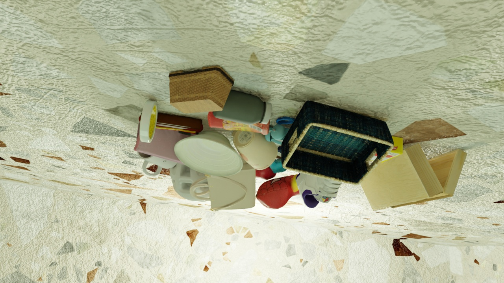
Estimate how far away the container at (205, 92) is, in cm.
65.8
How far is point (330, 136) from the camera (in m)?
0.71
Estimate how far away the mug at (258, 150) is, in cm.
91.0
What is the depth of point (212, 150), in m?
0.89
